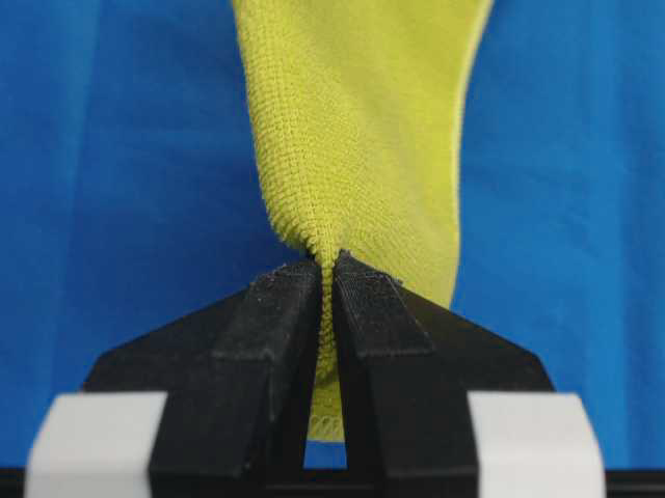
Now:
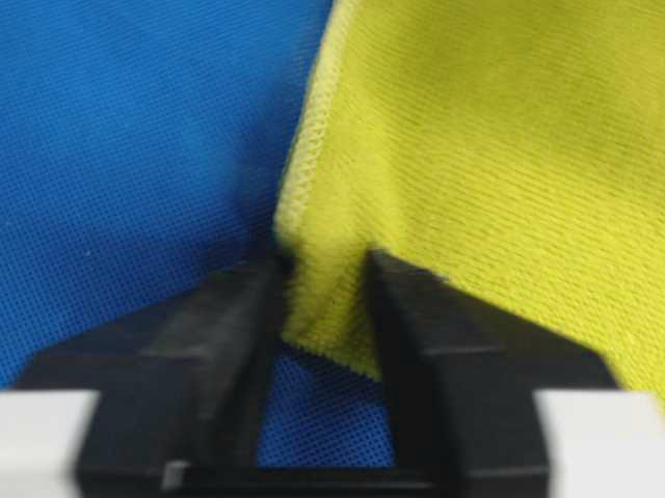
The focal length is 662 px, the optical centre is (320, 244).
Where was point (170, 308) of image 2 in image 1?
on the gripper
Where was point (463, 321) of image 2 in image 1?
on the gripper
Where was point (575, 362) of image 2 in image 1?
on the gripper
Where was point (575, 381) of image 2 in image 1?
on the gripper
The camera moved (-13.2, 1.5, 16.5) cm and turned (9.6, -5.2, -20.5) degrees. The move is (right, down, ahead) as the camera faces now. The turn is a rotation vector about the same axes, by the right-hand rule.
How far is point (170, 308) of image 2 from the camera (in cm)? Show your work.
In image 1: it moves with the camera, so can't triangulate
Depth ~ 10.0 cm
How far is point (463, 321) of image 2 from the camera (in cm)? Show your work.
In image 1: it moves with the camera, so can't triangulate
Depth ~ 9.4 cm
